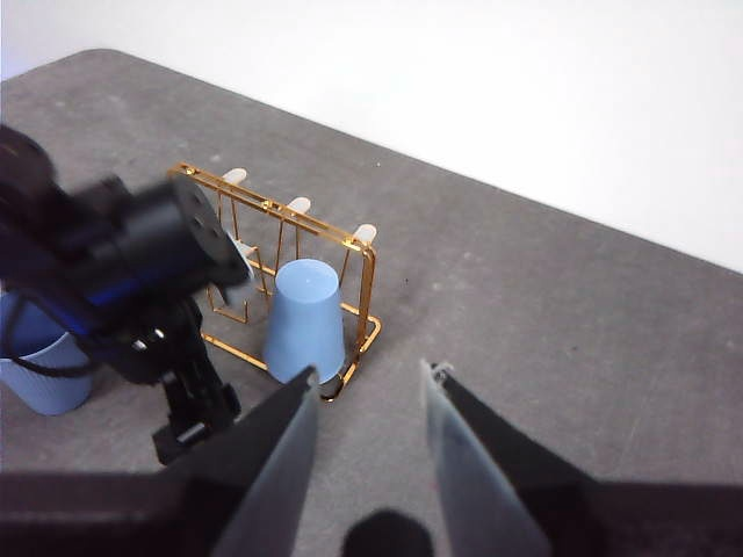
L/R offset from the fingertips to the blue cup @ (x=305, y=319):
left by 2.5 in
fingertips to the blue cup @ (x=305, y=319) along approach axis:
11.5 in
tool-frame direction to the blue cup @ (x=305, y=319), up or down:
down
